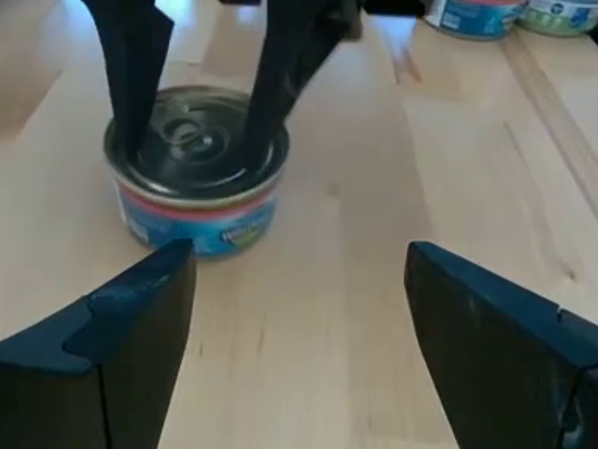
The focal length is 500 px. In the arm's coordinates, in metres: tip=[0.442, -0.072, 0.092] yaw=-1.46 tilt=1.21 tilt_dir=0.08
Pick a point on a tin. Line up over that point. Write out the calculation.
Tin: pixel (196, 199)
Going straight down, the gripper lands: below the picture
Error right in the picture ≈ -0.027 m
Error up in the picture ≈ 0.077 m
Picture right, in the arm's axes = (cos(yaw), sin(yaw)) = (cos(-1.46), sin(-1.46)) = (0.111, -0.994)
Picture up, in the arm's axes = (-sin(yaw), cos(yaw)) = (0.994, 0.111)
Move = error right × picture right + error up × picture up = -0.027 × (0.111, -0.994) + 0.077 × (0.994, 0.111) = (0.074, 0.035) m
Target = tip + move = (0.442, -0.072) + (0.074, 0.035) = (0.516, -0.037) m
Length of the move = √(0.074² + 0.035²) = 0.082 m
Lined up to begin with (within 0.02 m)? 0.082 ≥ 0.02, so no
